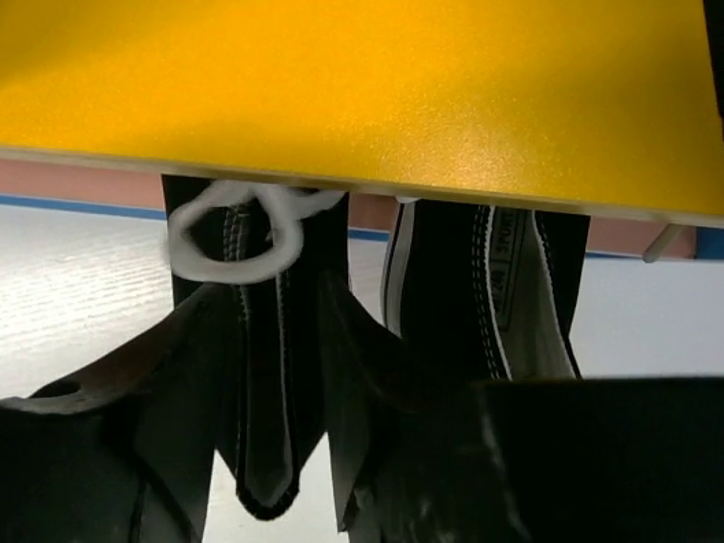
Prompt: What's the lateral misalignment of the yellow board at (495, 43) relative to the jaws?
Response: 37 millimeters right to line up with the yellow board.

Prompt: What side-to-side motion aligns the claw with the white shoelace at (287, 206)?
Response: I'd say 4 millimeters right.

